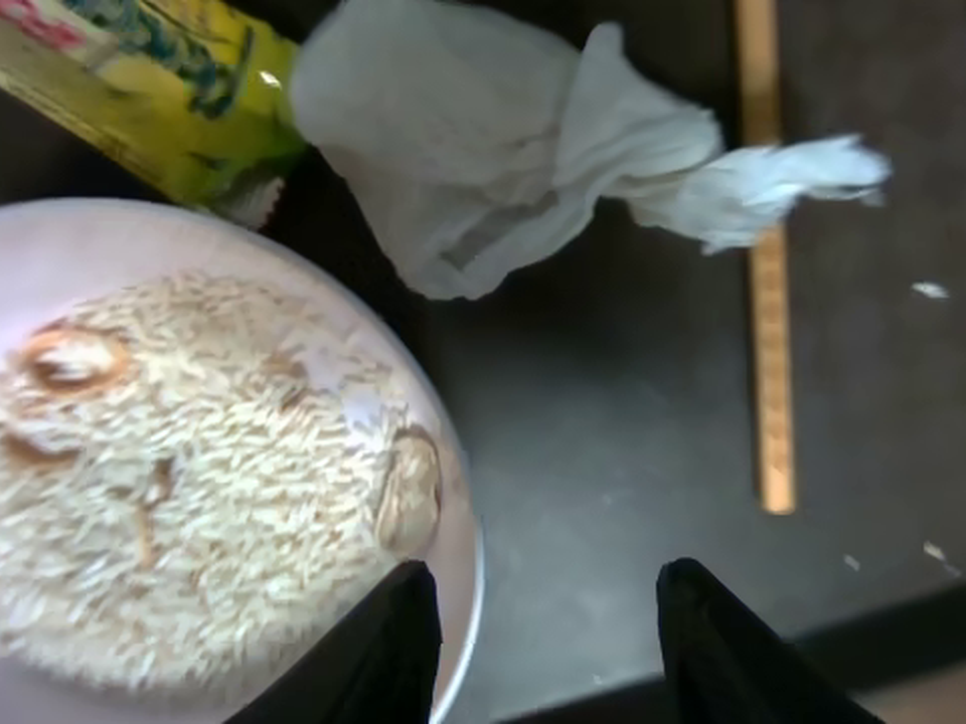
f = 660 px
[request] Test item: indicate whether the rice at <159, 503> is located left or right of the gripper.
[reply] Left.
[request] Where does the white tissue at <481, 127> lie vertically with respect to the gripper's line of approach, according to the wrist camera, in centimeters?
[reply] Up by 5.8 cm.
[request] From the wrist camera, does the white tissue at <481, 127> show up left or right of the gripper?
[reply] Left.
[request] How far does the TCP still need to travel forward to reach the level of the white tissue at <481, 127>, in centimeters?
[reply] 6.0 cm.
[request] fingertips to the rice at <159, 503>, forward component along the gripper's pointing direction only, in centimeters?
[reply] 4.1 cm.
